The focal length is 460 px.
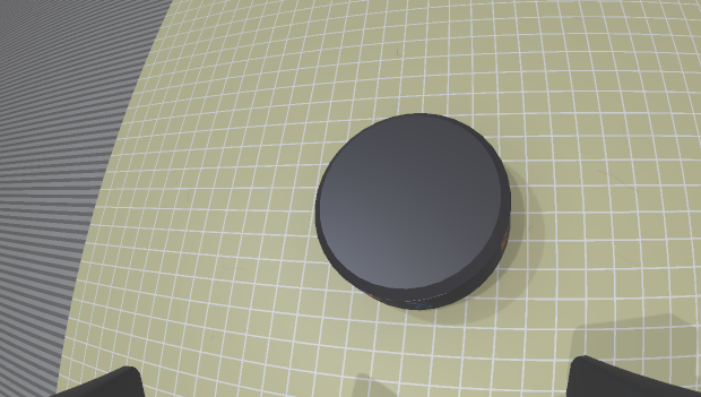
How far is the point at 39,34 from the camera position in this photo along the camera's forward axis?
71.62 inches

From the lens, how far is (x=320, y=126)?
0.260m

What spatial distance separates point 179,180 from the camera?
280 millimetres

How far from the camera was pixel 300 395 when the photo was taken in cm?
20.6

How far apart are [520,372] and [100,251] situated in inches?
10.46

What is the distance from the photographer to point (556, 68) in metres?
0.227

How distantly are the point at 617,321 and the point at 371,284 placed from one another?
0.360ft

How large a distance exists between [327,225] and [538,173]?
0.341ft

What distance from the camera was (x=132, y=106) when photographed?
12.81 inches

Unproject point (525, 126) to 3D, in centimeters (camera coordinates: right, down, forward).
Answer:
(8.8, -3.7, 22.1)

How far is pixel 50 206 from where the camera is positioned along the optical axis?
4.175 ft

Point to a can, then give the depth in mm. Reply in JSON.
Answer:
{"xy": [415, 210], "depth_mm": 186}

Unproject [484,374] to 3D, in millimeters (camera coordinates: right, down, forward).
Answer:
(57, 77, 185)

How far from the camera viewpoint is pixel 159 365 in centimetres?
23.5

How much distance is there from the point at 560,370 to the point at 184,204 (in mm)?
225
